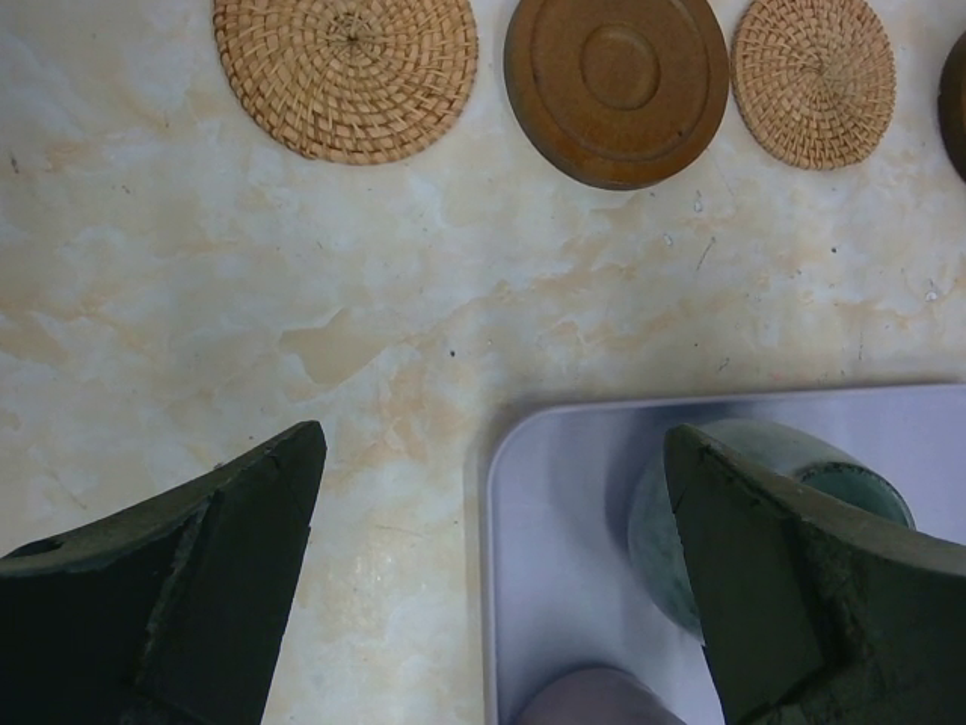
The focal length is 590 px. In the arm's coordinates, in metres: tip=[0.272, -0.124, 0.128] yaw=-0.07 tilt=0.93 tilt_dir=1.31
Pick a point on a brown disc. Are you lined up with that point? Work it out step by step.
Brown disc: pixel (615, 82)
Spot straight below the gripper: (435, 416)
Offset right in the picture: about 0.082 m
Offset up in the picture: about 0.152 m
Picture right, in the arm's axes = (cos(yaw), sin(yaw)) = (cos(-0.07), sin(-0.07)) = (0.998, -0.070)
Picture up, in the arm's axes = (-sin(yaw), cos(yaw)) = (0.070, 0.998)
Move = offset right * picture right + offset up * picture up = 0.082 * (0.998, -0.070) + 0.152 * (0.070, 0.998) = (0.092, 0.146) m
Target = tip + move = (0.272, -0.124) + (0.092, 0.146) = (0.364, 0.022) m
Length of the move = sqrt(0.092^2 + 0.146^2) = 0.173 m
Lined up (within 0.02 m)? 0.173 >= 0.02, so no
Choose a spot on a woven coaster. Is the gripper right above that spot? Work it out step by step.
Woven coaster: pixel (353, 82)
Spot straight below the gripper: (435, 416)
Offset right in the picture: about -0.036 m
Offset up in the picture: about 0.139 m
Picture right, in the arm's axes = (cos(yaw), sin(yaw)) = (cos(-0.07), sin(-0.07)) = (0.998, -0.070)
Picture up, in the arm's axes = (-sin(yaw), cos(yaw)) = (0.070, 0.998)
Move = offset right * picture right + offset up * picture up = -0.036 * (0.998, -0.070) + 0.139 * (0.070, 0.998) = (-0.026, 0.141) m
Target = tip + move = (0.272, -0.124) + (-0.026, 0.141) = (0.246, 0.017) m
Length of the move = sqrt((-0.026)^2 + 0.141^2) = 0.143 m
Lined up (within 0.02 m)? 0.143 >= 0.02, so no
